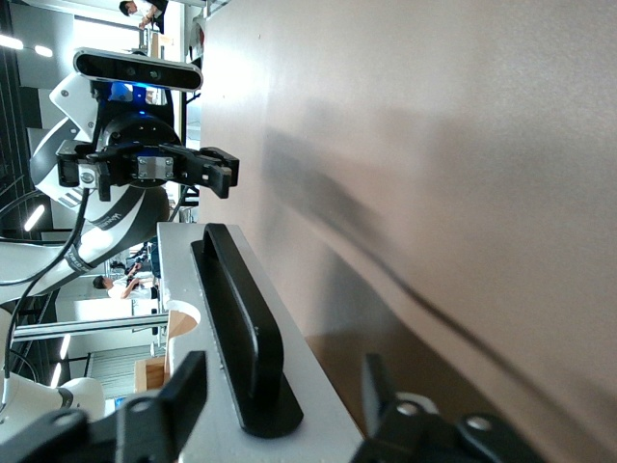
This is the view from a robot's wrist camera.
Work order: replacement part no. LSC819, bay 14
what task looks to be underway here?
The gripper seems to be reaching for the black handle, perhaps to pull or lift it.
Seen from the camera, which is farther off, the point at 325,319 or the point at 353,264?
Given the point at 325,319 and the point at 353,264, the farther one from the lens is the point at 325,319.
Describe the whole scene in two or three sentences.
A wrist camera looks past dark gripper fingers at a pale panel with a black bar handle, next to a broad tan surface with shadows on it. On the left is a white robot arm with a black gripper and a camera mounted on it. The view is turned sideways, and people and bright ceiling lights show in the background.
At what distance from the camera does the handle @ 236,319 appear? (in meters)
The handle @ 236,319 sits 0.21 m from the camera.
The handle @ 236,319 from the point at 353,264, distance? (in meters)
Going straight from the handle @ 236,319 to the point at 353,264 covers 0.18 m.
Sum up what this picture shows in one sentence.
A sideways view from a robot gripper of a black handle on a pale panel, with a second white robot arm close by and people in the background.
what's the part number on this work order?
LSC819
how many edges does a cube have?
12 edges
